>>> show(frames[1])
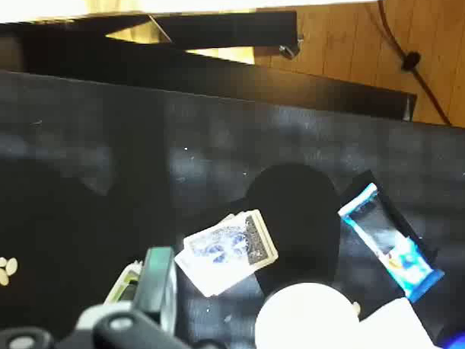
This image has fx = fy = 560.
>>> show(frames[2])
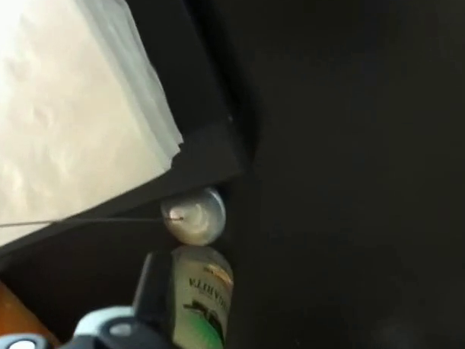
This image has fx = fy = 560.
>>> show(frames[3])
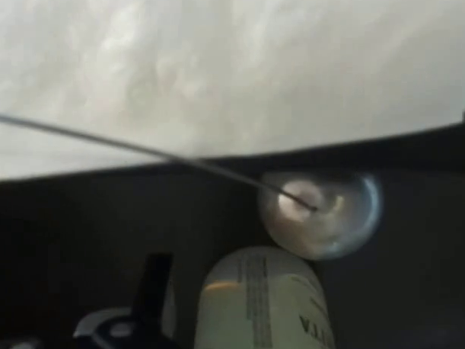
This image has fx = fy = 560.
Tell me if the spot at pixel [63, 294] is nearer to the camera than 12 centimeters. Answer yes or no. No
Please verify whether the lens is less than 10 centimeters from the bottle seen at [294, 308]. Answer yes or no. No
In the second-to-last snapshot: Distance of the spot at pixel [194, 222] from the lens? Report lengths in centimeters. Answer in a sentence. That's 32.2 centimeters.
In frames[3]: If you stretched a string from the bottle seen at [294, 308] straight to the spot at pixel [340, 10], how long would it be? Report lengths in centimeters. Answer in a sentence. It comes to 10.6 centimeters.
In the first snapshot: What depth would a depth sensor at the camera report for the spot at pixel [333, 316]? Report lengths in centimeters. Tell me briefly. 59.8 centimeters, roughly.
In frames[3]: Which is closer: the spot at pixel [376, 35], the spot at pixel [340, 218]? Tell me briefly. The spot at pixel [376, 35], it seems.
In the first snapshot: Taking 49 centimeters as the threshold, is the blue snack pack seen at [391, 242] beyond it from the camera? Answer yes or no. Yes
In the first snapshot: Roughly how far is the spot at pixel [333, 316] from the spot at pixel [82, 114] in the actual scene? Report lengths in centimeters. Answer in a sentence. It's about 35.7 centimeters.
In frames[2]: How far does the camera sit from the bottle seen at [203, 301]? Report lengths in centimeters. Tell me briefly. 29.7 centimeters or so.
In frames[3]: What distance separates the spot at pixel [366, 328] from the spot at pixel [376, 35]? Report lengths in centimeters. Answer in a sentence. It comes to 15.0 centimeters.
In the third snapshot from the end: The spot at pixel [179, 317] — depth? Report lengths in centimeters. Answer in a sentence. Its depth is about 66.2 centimeters.
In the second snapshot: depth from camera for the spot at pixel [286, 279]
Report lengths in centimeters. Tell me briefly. About 34.7 centimeters from the camera.
